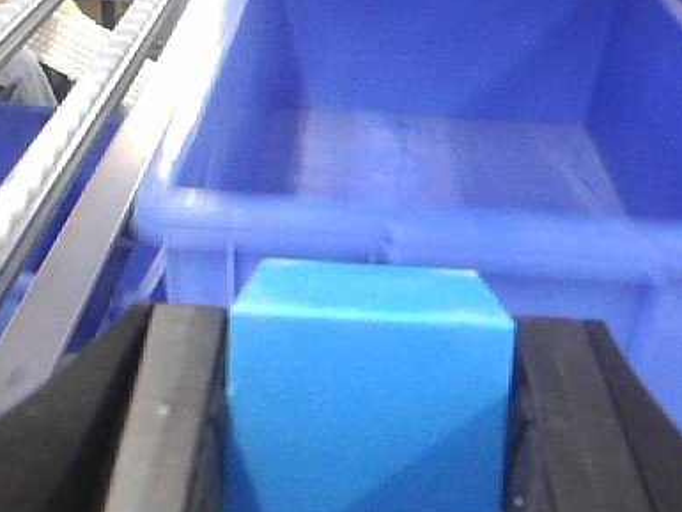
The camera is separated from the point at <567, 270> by 392 millimeters.
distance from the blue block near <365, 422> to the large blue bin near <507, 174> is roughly 654 millimeters
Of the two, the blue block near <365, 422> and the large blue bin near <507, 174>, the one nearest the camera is the blue block.
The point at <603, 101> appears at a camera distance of 764 millimeters.
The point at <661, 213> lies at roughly 630 millimeters from the camera.
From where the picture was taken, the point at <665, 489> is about 83 millimeters away.
